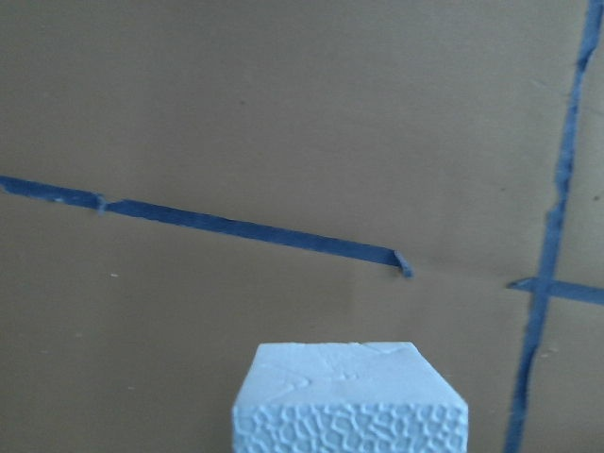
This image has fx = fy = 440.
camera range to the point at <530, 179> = 10.1 inches
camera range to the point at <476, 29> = 10.1 inches
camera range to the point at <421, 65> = 10.1 inches
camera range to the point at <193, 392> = 10.5 inches
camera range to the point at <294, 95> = 10.2 inches
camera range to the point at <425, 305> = 10.3 inches
